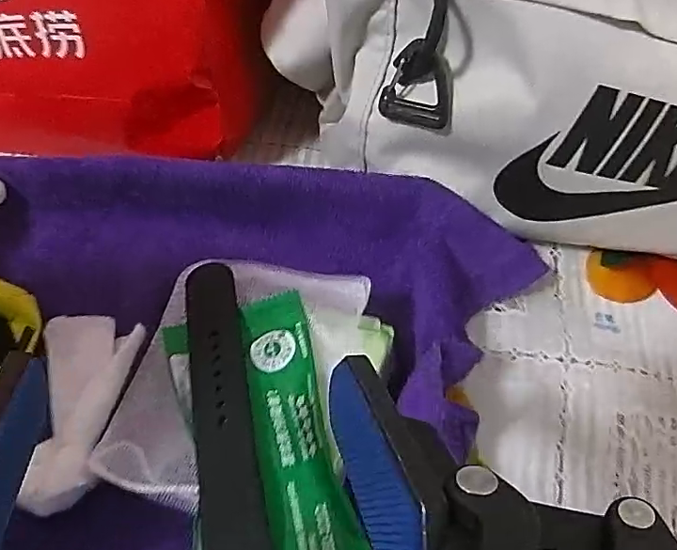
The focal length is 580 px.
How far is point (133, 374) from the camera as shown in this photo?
214 millimetres

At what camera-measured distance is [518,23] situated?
0.710 feet

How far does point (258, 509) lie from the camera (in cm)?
16.8

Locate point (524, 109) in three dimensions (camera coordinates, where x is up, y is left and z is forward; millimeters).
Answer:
(67, -83, 234)

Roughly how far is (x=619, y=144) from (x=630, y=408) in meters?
0.117

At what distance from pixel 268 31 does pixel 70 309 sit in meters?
0.170

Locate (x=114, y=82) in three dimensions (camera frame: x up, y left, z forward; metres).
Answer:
(0.098, 0.111, 0.265)

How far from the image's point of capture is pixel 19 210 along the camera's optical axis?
0.274 metres

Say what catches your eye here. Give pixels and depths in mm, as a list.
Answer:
- black strap [224,423]: 187 mm
- green packet [297,507]: 168 mm
- purple towel [231,225]: 274 mm
- grey Nike pouch [580,67]: 219 mm

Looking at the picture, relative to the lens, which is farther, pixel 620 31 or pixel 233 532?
pixel 620 31

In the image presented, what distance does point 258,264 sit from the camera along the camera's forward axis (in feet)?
0.877

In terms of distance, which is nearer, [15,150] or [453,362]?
[453,362]

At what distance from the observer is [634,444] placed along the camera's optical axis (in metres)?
0.229

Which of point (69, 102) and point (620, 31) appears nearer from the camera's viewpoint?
point (620, 31)

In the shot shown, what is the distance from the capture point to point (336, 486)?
173mm

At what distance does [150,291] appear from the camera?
0.842ft

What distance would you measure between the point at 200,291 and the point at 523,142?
15.2 centimetres

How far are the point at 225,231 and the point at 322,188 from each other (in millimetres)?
52
